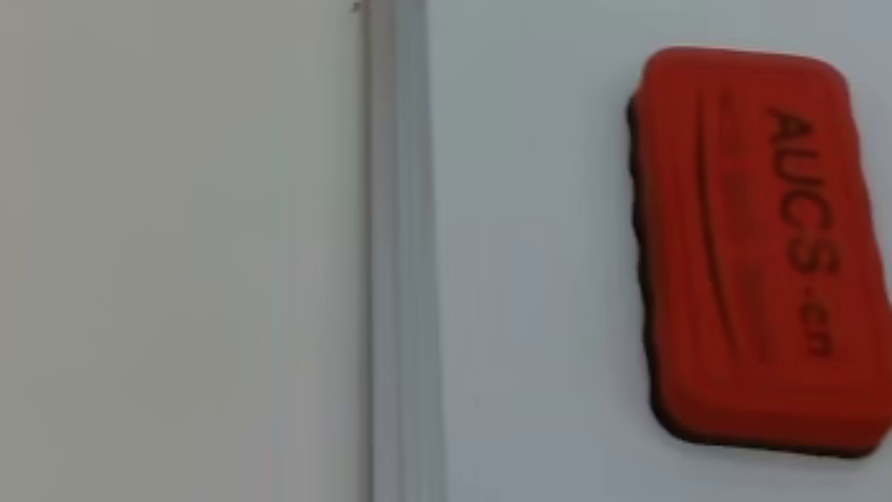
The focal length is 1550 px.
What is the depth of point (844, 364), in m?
0.376
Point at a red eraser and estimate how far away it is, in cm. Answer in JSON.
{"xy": [772, 344], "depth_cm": 37.7}
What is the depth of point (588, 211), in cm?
41.3
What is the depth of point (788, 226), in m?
0.397
